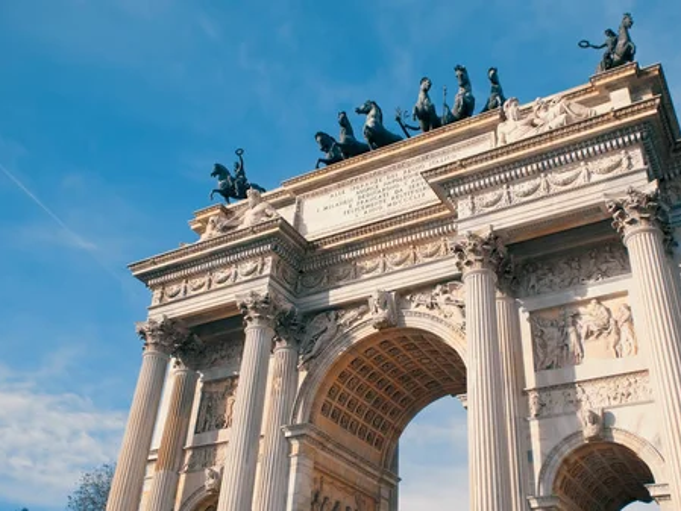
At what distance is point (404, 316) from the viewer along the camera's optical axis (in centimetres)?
2189

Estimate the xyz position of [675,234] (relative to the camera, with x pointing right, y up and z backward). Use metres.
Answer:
(8.52, 0.54, -18.47)

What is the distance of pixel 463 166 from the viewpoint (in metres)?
20.3

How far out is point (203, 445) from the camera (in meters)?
23.8

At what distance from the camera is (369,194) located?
25.3 m

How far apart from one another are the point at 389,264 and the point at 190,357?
7.79m

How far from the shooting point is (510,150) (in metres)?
19.7

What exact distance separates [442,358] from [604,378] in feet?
22.1

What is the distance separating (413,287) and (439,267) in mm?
995

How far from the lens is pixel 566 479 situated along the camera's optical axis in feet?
58.1

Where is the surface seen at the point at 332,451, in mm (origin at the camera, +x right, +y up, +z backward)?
(-229, -5973, -22662)

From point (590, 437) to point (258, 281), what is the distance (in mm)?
10862

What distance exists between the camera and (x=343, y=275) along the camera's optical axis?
2355 cm

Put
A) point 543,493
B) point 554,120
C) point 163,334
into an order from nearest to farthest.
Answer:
point 543,493 < point 554,120 < point 163,334

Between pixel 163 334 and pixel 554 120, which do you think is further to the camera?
pixel 163 334

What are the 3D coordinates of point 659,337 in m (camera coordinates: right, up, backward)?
(6.92, -1.78, -15.79)

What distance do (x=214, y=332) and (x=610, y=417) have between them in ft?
44.8

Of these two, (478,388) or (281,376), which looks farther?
(281,376)

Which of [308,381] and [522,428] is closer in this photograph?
[522,428]

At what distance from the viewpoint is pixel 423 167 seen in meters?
24.6

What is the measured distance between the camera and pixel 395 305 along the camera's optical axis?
865 inches

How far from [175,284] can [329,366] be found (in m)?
6.25

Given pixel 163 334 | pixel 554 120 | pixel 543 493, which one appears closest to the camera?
pixel 543 493
